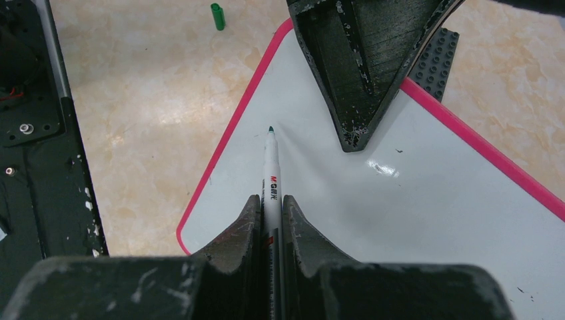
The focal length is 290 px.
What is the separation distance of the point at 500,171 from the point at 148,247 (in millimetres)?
347

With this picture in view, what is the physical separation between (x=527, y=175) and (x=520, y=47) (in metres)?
0.409

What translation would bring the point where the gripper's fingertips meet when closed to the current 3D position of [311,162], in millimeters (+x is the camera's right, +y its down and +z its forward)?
(23, -20, 45)

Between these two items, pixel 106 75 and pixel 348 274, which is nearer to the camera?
pixel 348 274

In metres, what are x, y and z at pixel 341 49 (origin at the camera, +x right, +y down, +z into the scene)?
(0.029, -0.055, 0.141)

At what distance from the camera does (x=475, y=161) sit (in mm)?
144

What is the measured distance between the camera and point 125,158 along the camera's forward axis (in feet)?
1.178

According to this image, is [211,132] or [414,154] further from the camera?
[211,132]

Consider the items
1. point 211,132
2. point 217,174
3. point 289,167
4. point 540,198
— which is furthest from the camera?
point 211,132

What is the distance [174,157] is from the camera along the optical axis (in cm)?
36.2

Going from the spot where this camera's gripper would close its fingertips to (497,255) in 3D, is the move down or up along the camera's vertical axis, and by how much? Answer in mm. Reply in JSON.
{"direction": "down", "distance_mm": 31}

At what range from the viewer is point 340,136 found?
163 mm

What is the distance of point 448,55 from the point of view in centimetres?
39.8

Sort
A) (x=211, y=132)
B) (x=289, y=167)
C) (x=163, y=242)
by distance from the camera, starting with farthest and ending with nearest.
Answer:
(x=211, y=132), (x=163, y=242), (x=289, y=167)

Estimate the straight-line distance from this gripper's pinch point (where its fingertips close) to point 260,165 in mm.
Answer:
72

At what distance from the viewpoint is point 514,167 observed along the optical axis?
5.40 inches

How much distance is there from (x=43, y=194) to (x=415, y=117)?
1.343 feet

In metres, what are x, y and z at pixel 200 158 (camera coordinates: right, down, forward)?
(-0.103, -0.005, 0.364)

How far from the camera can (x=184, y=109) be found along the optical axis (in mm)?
375

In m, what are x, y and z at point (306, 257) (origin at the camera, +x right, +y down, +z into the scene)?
(0.006, 0.024, 0.072)

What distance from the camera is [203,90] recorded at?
0.382m

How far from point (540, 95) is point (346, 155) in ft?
1.354

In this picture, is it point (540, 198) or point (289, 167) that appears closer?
point (540, 198)

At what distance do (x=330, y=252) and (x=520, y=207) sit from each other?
0.409 ft

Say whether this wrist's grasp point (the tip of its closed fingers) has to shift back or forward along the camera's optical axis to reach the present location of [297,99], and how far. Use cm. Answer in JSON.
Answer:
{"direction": "forward", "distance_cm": 3.2}

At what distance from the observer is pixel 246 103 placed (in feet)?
0.660

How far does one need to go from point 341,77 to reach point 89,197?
0.342m
